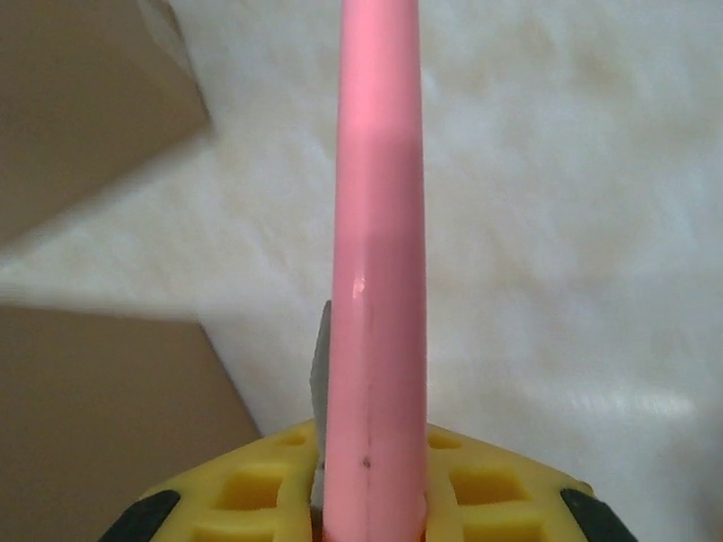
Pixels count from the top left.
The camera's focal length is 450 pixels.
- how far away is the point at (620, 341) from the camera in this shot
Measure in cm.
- Estimated at 23.5 cm.
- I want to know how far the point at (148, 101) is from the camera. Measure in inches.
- It's 10.9 in away.
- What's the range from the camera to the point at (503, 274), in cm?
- I'd estimate 25.7 cm.
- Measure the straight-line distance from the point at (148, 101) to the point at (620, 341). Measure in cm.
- Approximately 31.0 cm.
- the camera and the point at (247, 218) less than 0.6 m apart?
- Yes.
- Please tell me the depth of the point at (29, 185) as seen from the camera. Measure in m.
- Somewhere near 0.300 m.
